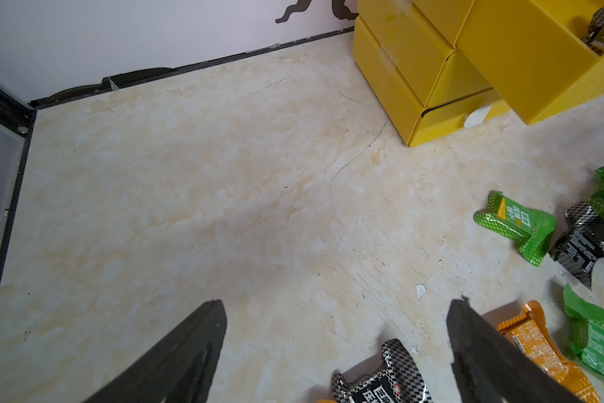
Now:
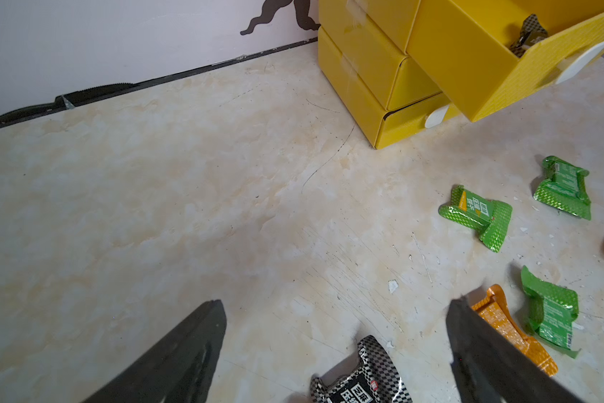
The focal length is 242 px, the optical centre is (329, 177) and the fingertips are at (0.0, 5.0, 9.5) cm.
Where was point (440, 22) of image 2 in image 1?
[502, 12]
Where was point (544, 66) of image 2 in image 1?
out of view
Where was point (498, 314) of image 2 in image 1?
[535, 332]
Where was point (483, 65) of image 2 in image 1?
[552, 61]
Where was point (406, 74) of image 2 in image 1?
[452, 69]
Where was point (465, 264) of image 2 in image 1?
[500, 275]
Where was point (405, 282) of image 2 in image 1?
[433, 287]
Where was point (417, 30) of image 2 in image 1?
[472, 20]
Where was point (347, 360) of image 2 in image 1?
[370, 360]
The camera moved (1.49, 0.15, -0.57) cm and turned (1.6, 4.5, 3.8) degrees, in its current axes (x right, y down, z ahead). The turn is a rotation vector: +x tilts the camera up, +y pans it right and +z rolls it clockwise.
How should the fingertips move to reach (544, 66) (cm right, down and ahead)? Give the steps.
Match in image 1: out of view, so can't triangulate
Estimated depth ≈ 18.1 cm
Right of the camera ≈ 16.1 cm
Down from the camera ≈ -7.8 cm
From the fingertips = (right, down, depth) − fingertips = (16.1, -7.8, 18.1) − (0.0, 5.0, 9.5) = (16.1, -12.8, 8.6) cm
Between the fingers? no
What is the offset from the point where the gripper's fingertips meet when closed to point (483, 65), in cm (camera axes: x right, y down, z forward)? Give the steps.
Match in image 1: (552, 61)
Lens distortion: small
Corrected for the turn = (552, 61) rotated by (-1.6, -4.5, -3.8) degrees = (510, 63)
Parallax in x = 510 − 483 = 27 px
Pixels from centre = 510 − 329 = 181 px
Depth = (focal length × move right − pixels from centre × move ahead) / parallax = (242 × 1.49 − 181 × (-0.57)) / 27 = (360.58 − (-103.17)) / 27 = 463.75 / 27 = 17.2 cm
Right of the camera ≈ 10.9 cm
Down from the camera ≈ -7.5 cm
From the fingertips = (right, down, depth) − fingertips = (10.9, -7.5, 17.2) − (0.0, 5.0, 9.5) = (10.9, -12.5, 7.7) cm
Between the fingers? no
